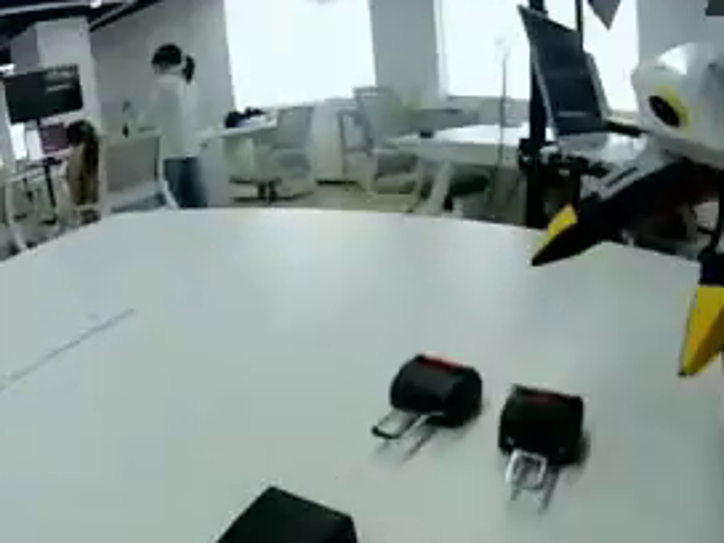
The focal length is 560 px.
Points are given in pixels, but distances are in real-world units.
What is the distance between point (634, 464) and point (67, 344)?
0.511 m

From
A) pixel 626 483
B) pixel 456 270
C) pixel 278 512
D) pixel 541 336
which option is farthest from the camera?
pixel 456 270

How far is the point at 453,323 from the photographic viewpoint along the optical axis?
47.3cm

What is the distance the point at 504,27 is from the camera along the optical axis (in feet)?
11.985

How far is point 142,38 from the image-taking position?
17.086 feet

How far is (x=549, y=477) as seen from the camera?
0.967ft

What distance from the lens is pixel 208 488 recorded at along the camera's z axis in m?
0.307

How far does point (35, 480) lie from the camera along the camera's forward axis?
320 millimetres

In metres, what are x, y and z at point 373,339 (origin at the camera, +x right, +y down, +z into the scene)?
(0.010, 0.055, 0.458)

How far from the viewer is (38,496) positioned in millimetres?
306

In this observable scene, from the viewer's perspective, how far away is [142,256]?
2.426 feet

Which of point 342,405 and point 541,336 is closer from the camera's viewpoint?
point 342,405

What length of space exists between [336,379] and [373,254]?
25.4 centimetres

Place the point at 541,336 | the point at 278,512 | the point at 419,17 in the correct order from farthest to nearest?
the point at 419,17 → the point at 541,336 → the point at 278,512

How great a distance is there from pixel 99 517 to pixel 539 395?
278 mm

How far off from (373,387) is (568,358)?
154mm

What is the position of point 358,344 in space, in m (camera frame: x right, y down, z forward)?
(-0.003, 0.059, 0.450)

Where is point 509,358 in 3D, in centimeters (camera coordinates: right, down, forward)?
(11.3, 6.2, 41.8)

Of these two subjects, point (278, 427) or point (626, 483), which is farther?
point (278, 427)

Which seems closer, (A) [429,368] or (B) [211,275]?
(A) [429,368]

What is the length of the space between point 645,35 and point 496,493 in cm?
362.7

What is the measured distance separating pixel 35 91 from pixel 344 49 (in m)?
2.427

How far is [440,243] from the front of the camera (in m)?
0.660
